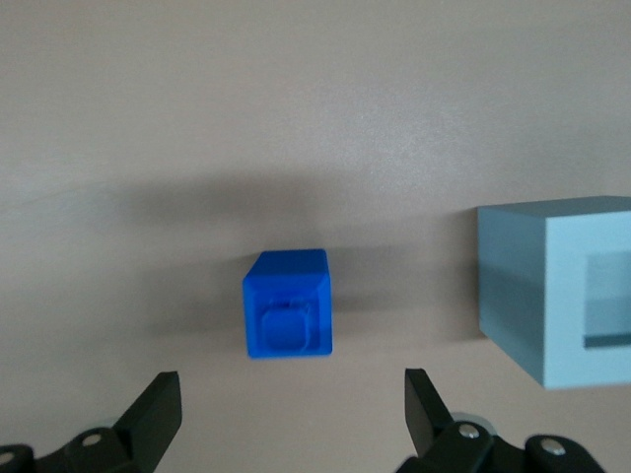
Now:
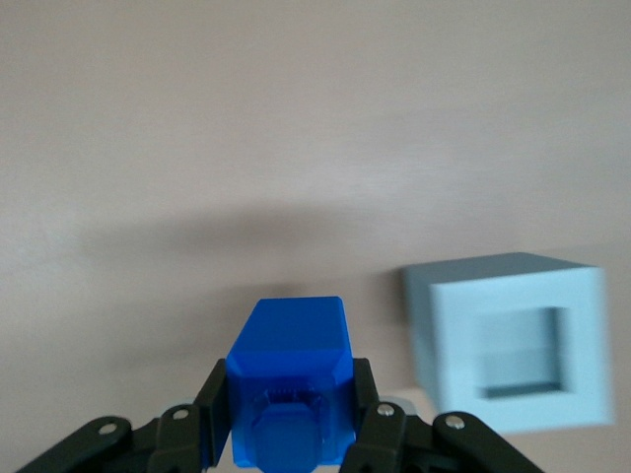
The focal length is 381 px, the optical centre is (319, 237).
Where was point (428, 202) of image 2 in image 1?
[511, 134]
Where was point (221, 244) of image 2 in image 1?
[273, 174]
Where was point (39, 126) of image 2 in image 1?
[58, 24]
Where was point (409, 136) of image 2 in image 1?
[496, 55]
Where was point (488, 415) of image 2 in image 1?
[591, 366]
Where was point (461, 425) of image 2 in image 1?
on the gripper
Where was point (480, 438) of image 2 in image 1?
on the gripper
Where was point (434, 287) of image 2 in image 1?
[543, 221]
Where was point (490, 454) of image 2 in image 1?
on the gripper
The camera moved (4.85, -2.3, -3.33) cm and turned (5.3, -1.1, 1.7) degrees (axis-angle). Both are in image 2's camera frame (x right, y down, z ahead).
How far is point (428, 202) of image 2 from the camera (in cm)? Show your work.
Same point in image 1: (511, 134)
Lens distortion: small
Without the rotation = (511, 134) rotated by (-5.3, 1.1, -1.7) degrees = (513, 165)
Parallax in x = 513 - 428 = 85 px
Pixels from centre = 513 - 319 = 194 px
Depth = (focal length * move right - pixels from centre * move ahead) / parallax = (381 * 4.85 - 194 * (-3.33)) / 85 = (1847.85 - (-646.02)) / 85 = 2493.87 / 85 = 29.3 cm
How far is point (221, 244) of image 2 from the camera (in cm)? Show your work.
Same point in image 1: (273, 174)
Lens distortion: small
Without the rotation = (273, 174) rotated by (-5.3, 1.1, -1.7) degrees = (280, 211)
Parallax in x = 280 - 221 = 59 px
Pixels from centre = 280 - 319 = -39 px
Depth = (focal length * move right - pixels from centre * move ahead) / parallax = (381 * 4.85 - (-39) * (-3.33)) / 59 = (1847.85 - 129.87) / 59 = 1717.98 / 59 = 29.1 cm
